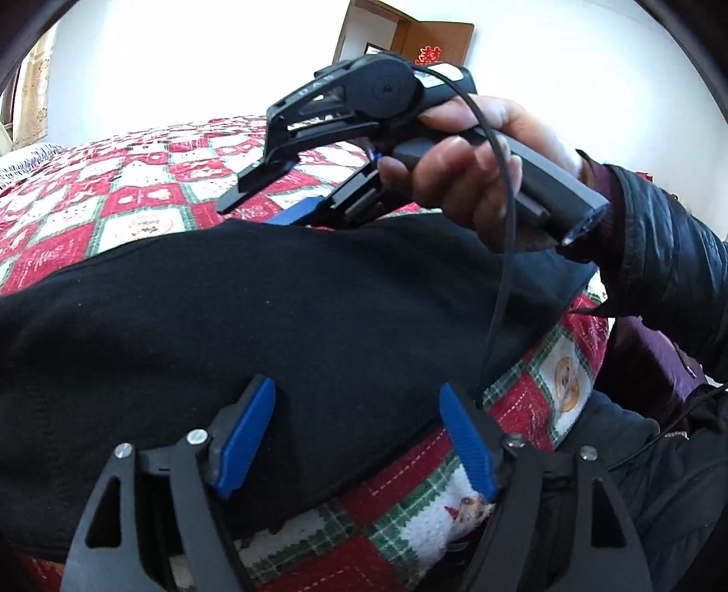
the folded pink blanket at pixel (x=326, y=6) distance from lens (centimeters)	can't see any folded pink blanket
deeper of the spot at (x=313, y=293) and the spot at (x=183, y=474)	spot at (x=313, y=293)
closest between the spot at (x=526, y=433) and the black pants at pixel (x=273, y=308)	black pants at pixel (x=273, y=308)
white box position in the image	not found
